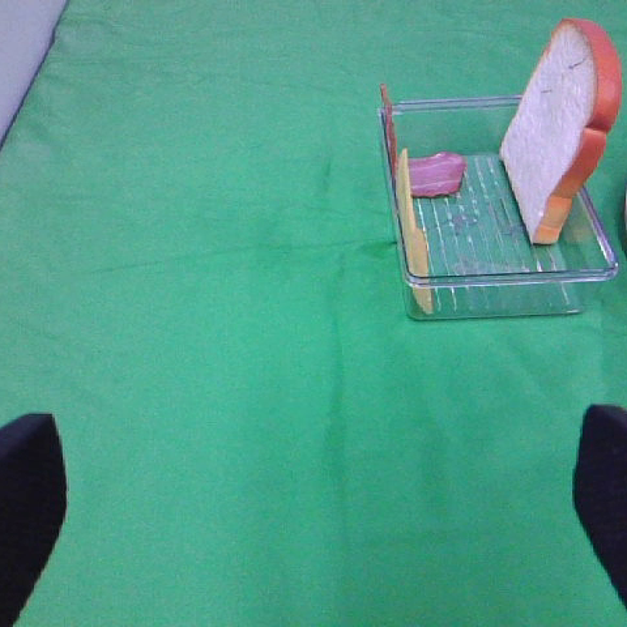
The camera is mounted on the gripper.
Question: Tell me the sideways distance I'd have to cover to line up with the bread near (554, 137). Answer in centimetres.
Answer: 16.7 centimetres right

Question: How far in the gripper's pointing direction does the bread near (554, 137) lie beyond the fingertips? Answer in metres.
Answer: Roughly 0.349 metres

